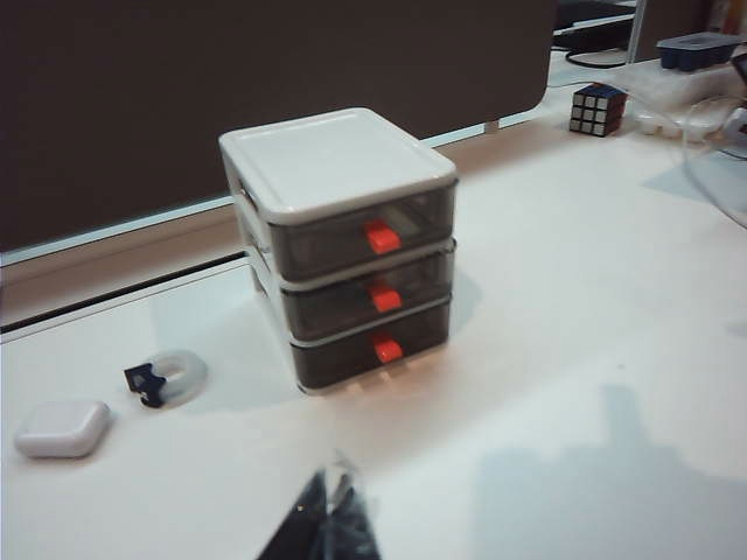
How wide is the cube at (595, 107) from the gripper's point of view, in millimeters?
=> 76
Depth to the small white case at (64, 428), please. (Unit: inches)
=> 14.2
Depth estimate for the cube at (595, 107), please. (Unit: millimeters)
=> 805
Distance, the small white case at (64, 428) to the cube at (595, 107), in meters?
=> 0.785
